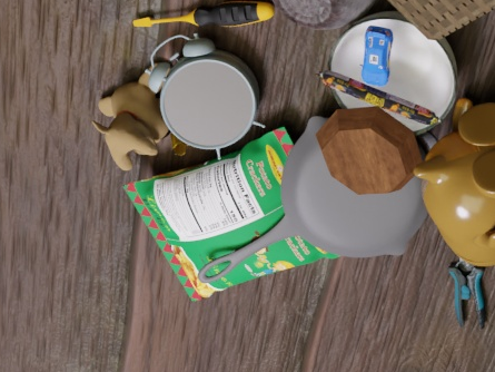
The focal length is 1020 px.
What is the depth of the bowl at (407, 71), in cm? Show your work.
Opposite edges: (327, 67), (456, 67)
Real size ~ 15.1 cm
Apparent size = 456 - 327 = 129 px
Distance = focal length * real size / apparent size = 1020 * 15.1 / 129 = 119.4 cm
